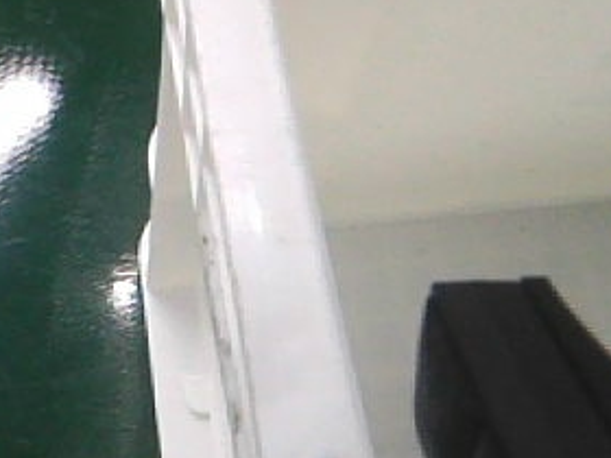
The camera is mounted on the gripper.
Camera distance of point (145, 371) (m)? 0.382 m
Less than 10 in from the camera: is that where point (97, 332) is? no
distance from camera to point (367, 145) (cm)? 35.4 cm
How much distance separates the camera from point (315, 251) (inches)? 6.5 in
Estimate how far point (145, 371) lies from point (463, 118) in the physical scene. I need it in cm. 14.0 cm
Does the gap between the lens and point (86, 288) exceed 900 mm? no
